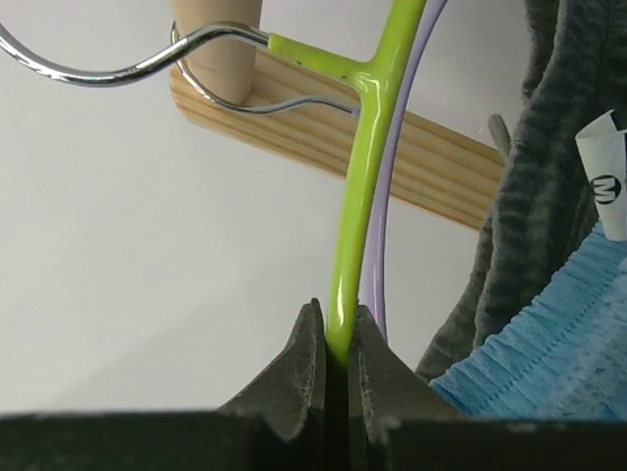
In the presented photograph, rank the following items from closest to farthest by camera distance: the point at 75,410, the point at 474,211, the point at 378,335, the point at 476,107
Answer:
the point at 378,335 < the point at 474,211 < the point at 476,107 < the point at 75,410

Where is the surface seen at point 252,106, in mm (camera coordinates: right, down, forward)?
(-29, -63, 255)

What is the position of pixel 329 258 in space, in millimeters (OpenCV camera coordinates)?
(14, 19, 430)

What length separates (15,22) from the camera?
0.351 meters

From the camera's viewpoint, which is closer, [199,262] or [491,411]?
[491,411]

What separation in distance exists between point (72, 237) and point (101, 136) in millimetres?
98

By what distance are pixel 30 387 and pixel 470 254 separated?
1.488 feet

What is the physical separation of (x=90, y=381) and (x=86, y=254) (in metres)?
0.155

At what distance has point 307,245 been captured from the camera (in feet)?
1.392

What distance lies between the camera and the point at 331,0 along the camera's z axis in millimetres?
323

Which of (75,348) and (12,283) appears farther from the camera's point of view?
(75,348)

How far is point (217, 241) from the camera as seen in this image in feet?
1.405

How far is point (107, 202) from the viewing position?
416 millimetres

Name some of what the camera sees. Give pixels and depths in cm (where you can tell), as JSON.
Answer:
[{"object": "grey garment", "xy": [546, 141], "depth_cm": 19.7}, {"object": "lime green hanger", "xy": [370, 155]}, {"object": "wooden rail", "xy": [213, 11], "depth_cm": 14.1}]

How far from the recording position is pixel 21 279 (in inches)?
18.13

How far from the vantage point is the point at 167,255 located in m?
0.438

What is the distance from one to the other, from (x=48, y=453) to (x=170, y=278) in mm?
429

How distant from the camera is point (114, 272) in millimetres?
450
